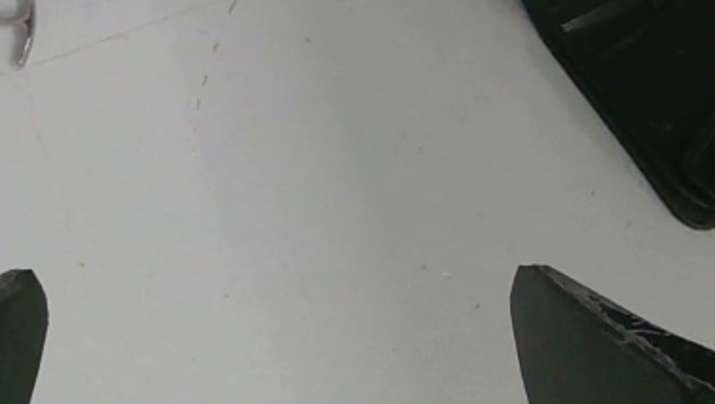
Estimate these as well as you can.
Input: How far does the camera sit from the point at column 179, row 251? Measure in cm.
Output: roughly 32.3 cm
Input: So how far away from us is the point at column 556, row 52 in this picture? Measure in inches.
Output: roughly 14.3 in
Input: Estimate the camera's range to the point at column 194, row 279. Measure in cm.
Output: roughly 32.3 cm
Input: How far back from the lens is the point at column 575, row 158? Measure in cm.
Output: roughly 35.9 cm
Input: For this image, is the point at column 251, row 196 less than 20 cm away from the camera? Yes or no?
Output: no
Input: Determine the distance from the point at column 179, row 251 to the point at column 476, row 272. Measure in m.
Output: roughly 0.122 m
